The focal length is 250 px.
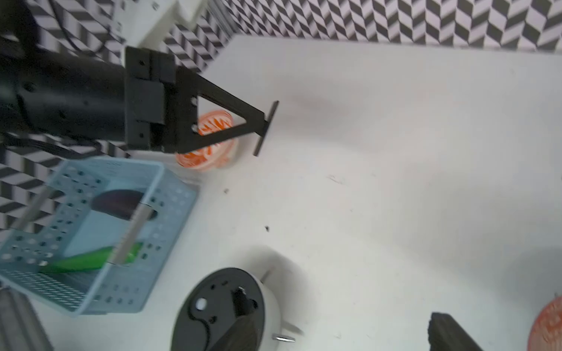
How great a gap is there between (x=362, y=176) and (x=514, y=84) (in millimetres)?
241

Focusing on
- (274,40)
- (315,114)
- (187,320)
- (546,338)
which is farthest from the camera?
(274,40)

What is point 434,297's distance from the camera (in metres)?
0.234

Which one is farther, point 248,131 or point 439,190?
point 439,190

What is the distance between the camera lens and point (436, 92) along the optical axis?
34.6cm

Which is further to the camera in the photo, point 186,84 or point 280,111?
point 280,111

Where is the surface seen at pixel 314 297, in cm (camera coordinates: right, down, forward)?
(4.1, 13.3, 28.8)

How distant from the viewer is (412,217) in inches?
11.00

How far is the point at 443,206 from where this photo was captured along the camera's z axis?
0.269 metres

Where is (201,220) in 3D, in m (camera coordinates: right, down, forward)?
(-0.122, 0.067, 0.421)

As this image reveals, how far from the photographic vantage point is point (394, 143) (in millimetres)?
335

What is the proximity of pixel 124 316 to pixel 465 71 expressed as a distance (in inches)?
23.89

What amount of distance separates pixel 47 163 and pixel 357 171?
58.1cm

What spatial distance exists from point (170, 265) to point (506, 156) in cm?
48.0

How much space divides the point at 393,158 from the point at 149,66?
0.285 metres

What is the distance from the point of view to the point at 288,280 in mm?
311

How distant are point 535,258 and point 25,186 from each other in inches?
30.52

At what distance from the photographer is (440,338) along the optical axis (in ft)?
0.244

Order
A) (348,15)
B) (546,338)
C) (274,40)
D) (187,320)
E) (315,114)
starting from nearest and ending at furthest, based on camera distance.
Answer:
(546,338)
(187,320)
(315,114)
(348,15)
(274,40)

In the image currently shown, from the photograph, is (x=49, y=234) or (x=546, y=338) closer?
(x=546, y=338)

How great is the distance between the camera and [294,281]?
0.308 meters

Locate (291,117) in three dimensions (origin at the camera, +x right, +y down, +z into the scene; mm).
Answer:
(23, -95, 445)

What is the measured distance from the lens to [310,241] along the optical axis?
0.322 m
